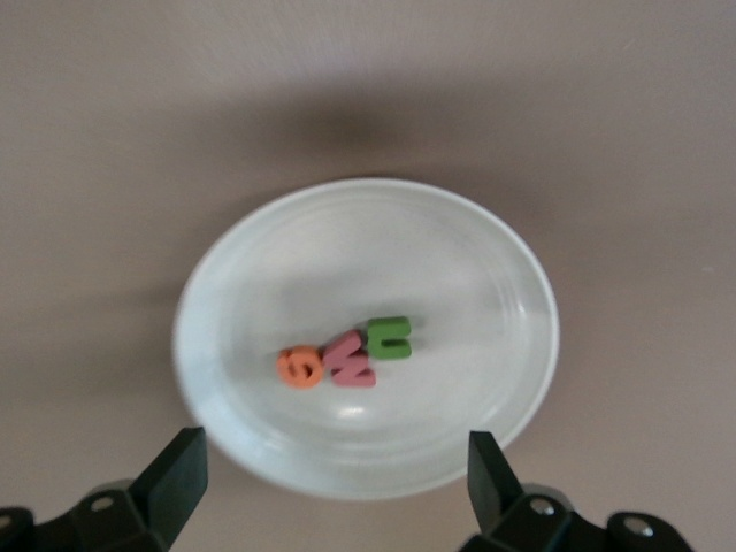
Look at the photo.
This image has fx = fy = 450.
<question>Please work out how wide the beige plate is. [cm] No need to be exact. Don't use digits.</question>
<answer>Twenty centimetres</answer>
